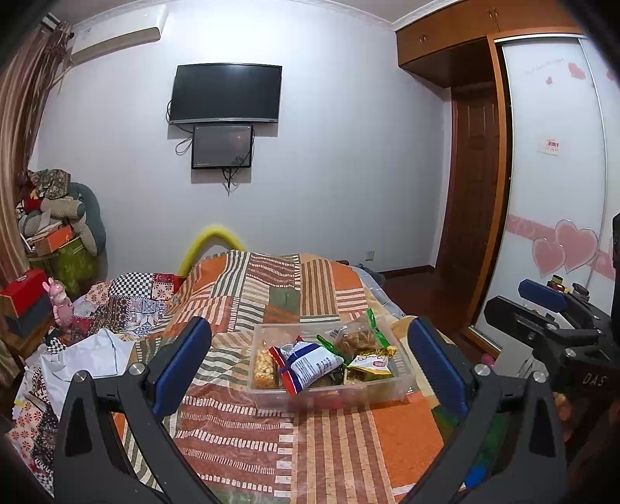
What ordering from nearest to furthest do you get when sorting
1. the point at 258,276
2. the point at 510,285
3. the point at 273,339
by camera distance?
the point at 273,339 < the point at 258,276 < the point at 510,285

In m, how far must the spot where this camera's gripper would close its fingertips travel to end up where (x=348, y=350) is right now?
0.263

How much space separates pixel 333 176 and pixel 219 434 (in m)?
1.721

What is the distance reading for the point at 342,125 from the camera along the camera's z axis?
161.7 cm

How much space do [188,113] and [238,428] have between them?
1.604 metres

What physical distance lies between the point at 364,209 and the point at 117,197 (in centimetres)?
191.7

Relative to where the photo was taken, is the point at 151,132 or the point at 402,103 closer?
the point at 151,132

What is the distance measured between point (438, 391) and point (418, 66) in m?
2.366

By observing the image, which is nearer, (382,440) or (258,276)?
(382,440)

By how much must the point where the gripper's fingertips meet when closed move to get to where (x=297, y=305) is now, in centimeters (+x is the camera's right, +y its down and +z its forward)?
(-4.4, 14.2, 63.0)

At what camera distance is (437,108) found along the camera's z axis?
1839 millimetres

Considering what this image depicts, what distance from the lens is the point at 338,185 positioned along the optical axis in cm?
176.7

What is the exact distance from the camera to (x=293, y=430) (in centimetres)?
28.0

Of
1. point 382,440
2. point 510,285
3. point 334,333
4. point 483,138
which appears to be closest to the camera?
point 382,440

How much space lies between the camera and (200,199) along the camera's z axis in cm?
145.9

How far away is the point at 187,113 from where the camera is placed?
1182mm

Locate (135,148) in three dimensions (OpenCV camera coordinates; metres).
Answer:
(-1.179, -0.686, 1.173)

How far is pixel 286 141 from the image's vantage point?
1.531 metres

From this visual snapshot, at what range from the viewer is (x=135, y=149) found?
1.175 meters

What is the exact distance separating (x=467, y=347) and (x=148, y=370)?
1.676m

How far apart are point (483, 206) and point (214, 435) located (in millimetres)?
2289

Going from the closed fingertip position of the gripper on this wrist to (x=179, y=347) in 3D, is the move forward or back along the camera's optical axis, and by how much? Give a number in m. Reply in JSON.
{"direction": "back", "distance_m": 0.047}

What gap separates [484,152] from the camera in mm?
1571

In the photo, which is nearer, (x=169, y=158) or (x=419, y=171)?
(x=169, y=158)

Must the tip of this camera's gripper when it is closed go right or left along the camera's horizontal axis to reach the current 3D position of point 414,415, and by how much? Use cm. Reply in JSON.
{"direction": "right", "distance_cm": 17.2}

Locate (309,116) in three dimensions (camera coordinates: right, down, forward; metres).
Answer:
(-0.011, -0.962, 1.519)

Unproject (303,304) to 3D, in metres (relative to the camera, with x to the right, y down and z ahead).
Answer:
(-0.024, 0.178, 0.772)
